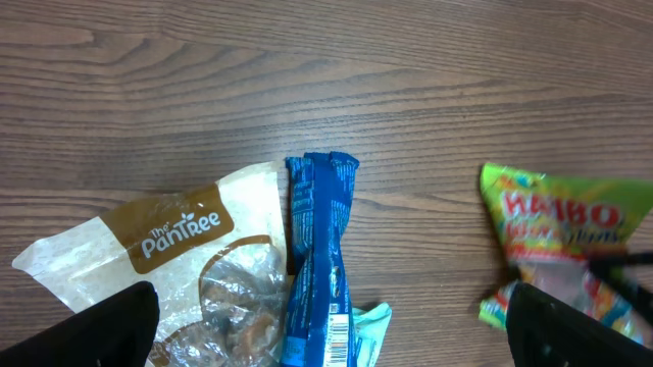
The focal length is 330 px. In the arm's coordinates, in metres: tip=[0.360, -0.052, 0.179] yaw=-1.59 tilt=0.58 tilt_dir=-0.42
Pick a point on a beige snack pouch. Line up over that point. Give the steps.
Beige snack pouch: at (196, 241)
Where the gripper would land: (273, 244)
Error right in the picture: about -0.054 m
Error up in the picture: about 0.004 m
Picture right, in the arm's axes = (cos(yaw), sin(yaw)) = (cos(-1.59), sin(-1.59)) = (-0.019, -1.000)
Picture up, in the arm's axes = (-sin(yaw), cos(yaw)) = (1.000, -0.019)
Move = error right * picture right + error up * picture up = -0.054 * (-0.019, -1.000) + 0.004 * (1.000, -0.019) = (0.005, 0.054) m
Target = tip + move = (0.360, -0.052) + (0.005, 0.054) = (0.365, 0.002) m
Distance to move = sqrt(0.005^2 + 0.054^2) = 0.054 m
Lined up already (within 0.02 m)? 0.054 >= 0.02, so no
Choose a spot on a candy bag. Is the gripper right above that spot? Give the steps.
Candy bag: at (565, 219)
Where the gripper would land: (273, 244)
Error right in the picture: about 0.272 m
Error up in the picture: about 0.019 m
Picture right, in the arm's axes = (cos(yaw), sin(yaw)) = (cos(-1.59), sin(-1.59)) = (-0.019, -1.000)
Picture up, in the arm's axes = (-sin(yaw), cos(yaw)) = (1.000, -0.019)
Move = error right * picture right + error up * picture up = 0.272 * (-0.019, -1.000) + 0.019 * (1.000, -0.019) = (0.014, -0.272) m
Target = tip + move = (0.360, -0.052) + (0.014, -0.272) = (0.374, -0.324) m
Distance to move = sqrt(0.014^2 + (-0.272)^2) = 0.272 m
Lined up (within 0.02 m)? 0.272 >= 0.02, so no
